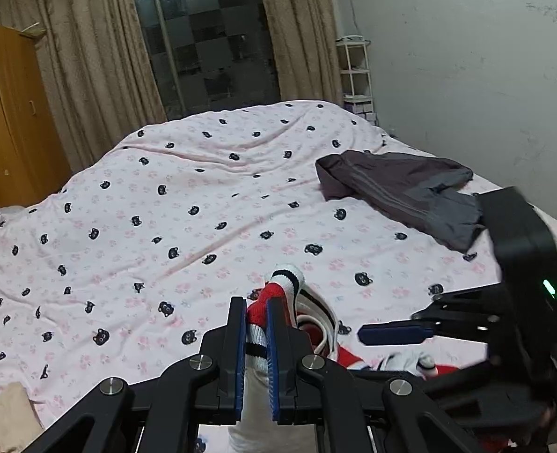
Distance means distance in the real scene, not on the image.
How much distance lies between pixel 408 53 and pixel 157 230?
184.1 cm

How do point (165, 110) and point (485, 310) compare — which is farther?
point (165, 110)

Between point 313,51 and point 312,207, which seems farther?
point 313,51

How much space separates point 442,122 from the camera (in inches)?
59.74

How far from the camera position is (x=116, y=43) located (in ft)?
4.777

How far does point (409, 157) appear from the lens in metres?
0.716

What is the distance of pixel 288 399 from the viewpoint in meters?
0.070

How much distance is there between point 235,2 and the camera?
169.3 centimetres

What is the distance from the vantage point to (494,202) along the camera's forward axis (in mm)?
114

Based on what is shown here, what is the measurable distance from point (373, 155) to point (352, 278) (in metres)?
0.375

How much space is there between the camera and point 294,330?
3.93 inches

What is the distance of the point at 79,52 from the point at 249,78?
1336 mm

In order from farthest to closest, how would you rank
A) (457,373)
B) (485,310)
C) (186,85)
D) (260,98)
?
(260,98) → (186,85) → (485,310) → (457,373)

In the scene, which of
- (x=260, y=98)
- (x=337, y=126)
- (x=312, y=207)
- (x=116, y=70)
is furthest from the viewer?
(x=260, y=98)

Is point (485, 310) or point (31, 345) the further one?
point (31, 345)

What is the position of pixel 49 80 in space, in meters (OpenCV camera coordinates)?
(-1.632, -1.096, 1.384)

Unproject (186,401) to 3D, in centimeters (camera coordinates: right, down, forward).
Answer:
(-2.3, 4.6, 6.2)

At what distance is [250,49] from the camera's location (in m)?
1.923

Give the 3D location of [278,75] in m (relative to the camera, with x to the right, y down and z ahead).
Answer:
(0.024, -1.190, 2.048)

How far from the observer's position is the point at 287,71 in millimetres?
2025

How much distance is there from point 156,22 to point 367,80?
169.2 cm

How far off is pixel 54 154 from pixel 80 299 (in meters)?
1.623

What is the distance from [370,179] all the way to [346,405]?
0.653 meters
